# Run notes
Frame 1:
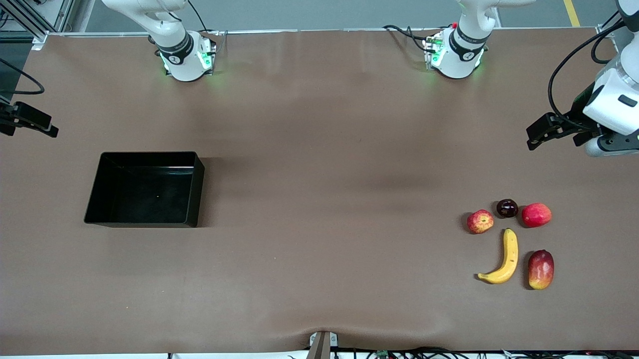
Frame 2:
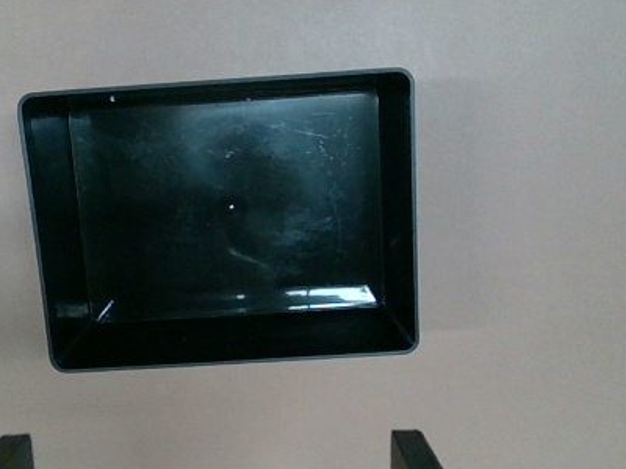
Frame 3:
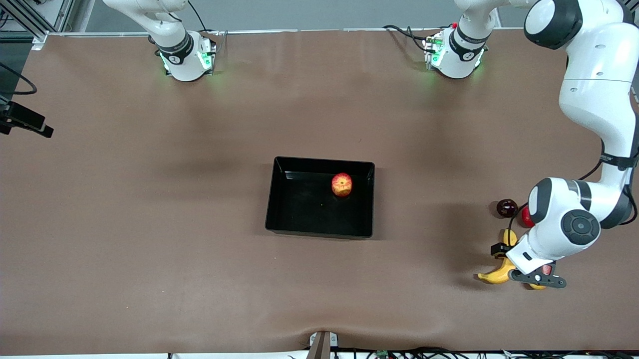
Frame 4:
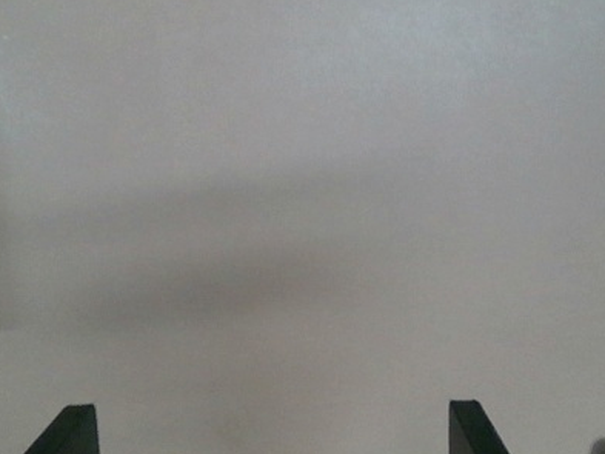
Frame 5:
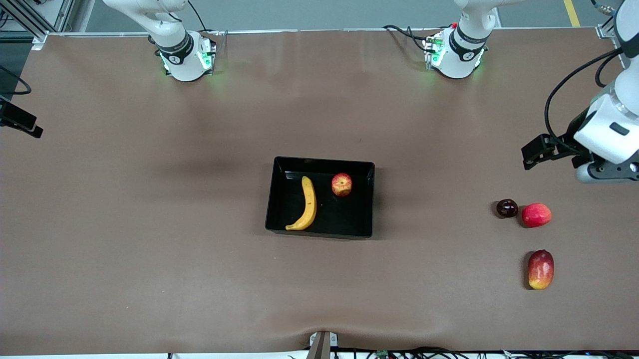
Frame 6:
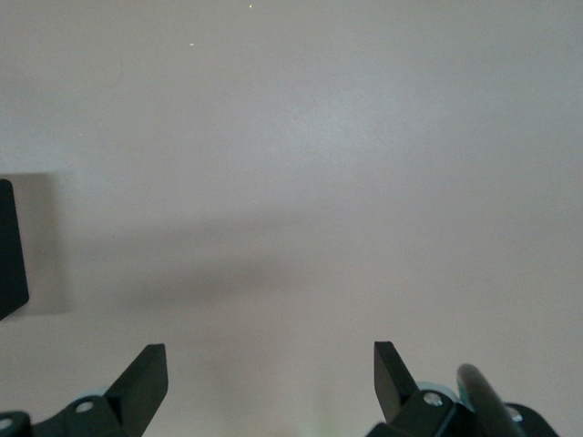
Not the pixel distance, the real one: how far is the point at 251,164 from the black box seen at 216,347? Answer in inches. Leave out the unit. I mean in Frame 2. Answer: 6.8
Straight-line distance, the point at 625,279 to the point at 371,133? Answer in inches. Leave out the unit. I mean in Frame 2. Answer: 11.7
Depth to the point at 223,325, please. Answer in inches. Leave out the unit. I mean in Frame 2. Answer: 22.4
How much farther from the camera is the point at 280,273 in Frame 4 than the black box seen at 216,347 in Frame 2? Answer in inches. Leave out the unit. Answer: 3.9
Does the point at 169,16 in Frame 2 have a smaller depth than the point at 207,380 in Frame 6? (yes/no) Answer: Yes.
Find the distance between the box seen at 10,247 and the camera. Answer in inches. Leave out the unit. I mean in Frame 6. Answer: 22.8
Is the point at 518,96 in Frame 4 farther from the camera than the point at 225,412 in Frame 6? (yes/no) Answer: No.
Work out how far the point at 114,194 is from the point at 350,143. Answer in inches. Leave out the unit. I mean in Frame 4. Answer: 9.8
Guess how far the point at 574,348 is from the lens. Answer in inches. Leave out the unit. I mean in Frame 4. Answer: 24.6
